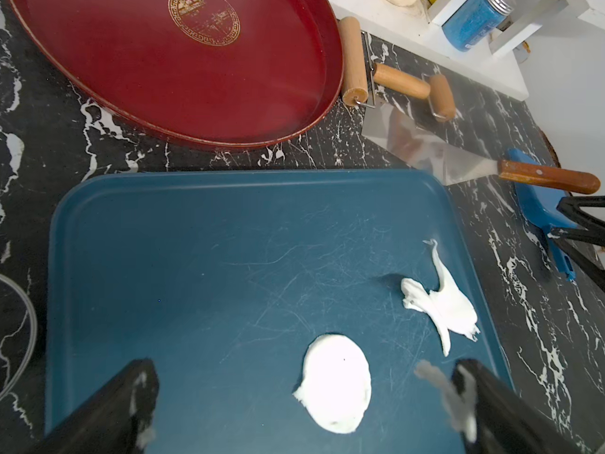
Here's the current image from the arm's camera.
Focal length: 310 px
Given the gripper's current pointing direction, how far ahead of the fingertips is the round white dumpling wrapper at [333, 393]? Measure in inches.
Around 3.4 in.

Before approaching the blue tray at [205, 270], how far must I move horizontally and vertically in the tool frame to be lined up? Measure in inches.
Left 2.9 in, down 2.4 in.

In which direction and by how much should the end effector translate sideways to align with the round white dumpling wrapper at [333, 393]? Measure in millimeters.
Right 20 mm.

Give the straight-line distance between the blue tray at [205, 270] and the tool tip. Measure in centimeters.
Around 15.4 cm.

